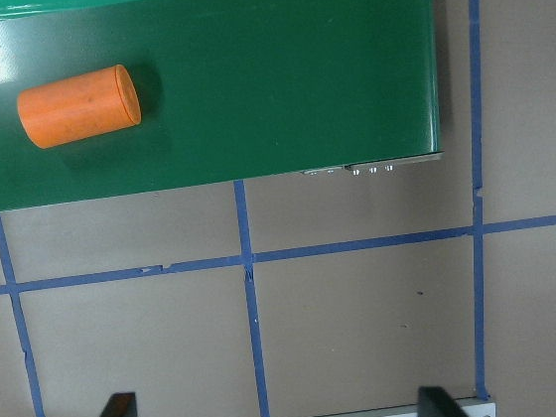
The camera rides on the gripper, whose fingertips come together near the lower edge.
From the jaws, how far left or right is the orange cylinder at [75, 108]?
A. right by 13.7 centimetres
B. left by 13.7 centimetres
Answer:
B
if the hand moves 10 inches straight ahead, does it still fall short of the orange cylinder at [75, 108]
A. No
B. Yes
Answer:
A
